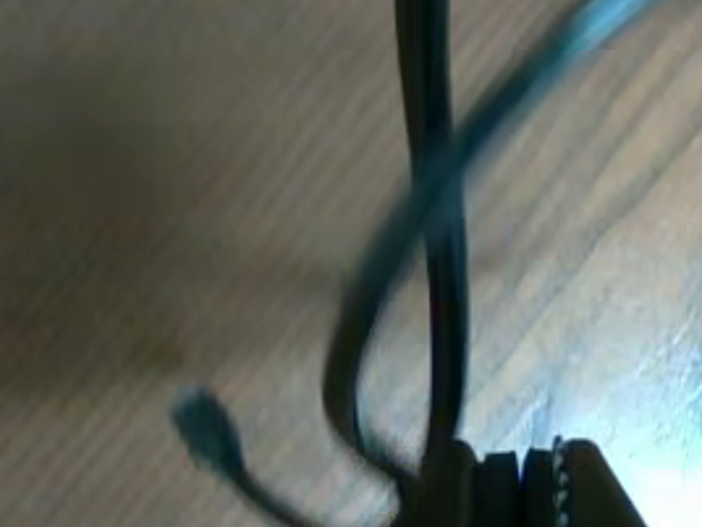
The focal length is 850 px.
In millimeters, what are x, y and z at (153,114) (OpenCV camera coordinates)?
(-50, -39, 234)

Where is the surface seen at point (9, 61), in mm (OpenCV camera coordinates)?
(-87, -53, 238)

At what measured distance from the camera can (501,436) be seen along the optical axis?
0.221 meters

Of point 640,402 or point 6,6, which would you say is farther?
point 6,6

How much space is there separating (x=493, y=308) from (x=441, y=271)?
17 millimetres

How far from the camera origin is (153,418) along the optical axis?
0.752ft

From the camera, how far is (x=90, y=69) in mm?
236

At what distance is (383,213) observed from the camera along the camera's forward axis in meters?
0.226

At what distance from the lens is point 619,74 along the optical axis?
0.729 ft

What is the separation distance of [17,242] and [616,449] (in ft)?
0.531

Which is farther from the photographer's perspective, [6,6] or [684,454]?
[6,6]

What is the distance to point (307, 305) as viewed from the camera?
227 millimetres

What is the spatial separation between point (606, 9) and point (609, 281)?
7.6 cm

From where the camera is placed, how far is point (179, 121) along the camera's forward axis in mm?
233

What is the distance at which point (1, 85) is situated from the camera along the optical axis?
0.779ft

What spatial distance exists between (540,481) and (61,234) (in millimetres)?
176

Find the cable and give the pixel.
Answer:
(438, 108)
